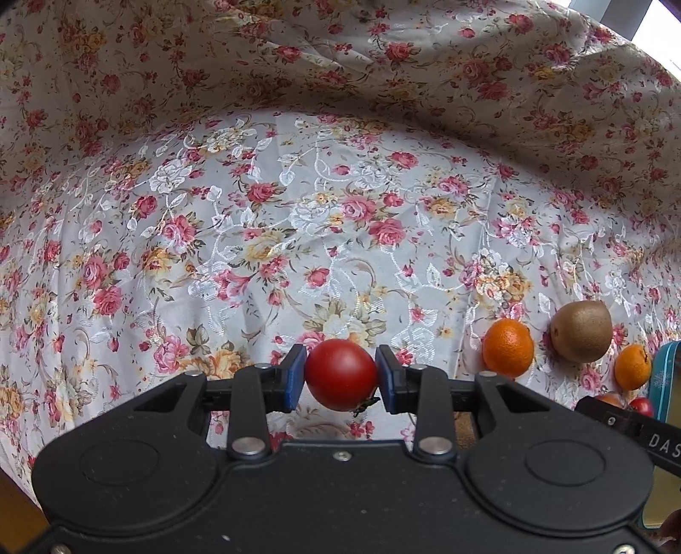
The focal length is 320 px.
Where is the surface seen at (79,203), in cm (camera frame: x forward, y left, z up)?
(23.4, 27.0, 7.5)

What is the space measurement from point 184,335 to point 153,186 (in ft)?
0.499

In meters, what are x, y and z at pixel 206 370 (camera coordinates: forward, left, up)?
(0.185, 0.088, -0.059)

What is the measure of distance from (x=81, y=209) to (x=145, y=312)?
0.525ft

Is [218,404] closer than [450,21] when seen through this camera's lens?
Yes

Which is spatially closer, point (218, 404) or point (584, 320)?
point (218, 404)

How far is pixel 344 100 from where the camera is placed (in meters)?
0.316

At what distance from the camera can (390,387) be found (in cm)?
10.5

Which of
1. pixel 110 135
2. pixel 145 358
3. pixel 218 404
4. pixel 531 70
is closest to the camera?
pixel 218 404

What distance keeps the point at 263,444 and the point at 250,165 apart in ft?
0.835

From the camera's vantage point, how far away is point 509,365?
7.10 inches

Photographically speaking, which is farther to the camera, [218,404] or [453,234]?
[453,234]

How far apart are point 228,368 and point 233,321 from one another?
32 mm

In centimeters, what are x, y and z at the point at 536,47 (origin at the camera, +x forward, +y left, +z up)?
(21.0, -19.4, 23.1)

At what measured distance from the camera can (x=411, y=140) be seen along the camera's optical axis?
299 mm

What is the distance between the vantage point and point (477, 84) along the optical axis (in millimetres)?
258

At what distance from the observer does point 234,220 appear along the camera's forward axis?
23.7 cm

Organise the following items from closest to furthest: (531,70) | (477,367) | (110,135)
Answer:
1. (477,367)
2. (531,70)
3. (110,135)

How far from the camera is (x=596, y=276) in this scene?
0.251m

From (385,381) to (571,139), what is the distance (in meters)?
0.340

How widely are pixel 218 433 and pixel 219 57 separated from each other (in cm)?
35.0

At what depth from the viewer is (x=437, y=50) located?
0.756 feet

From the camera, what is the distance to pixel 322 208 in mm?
249
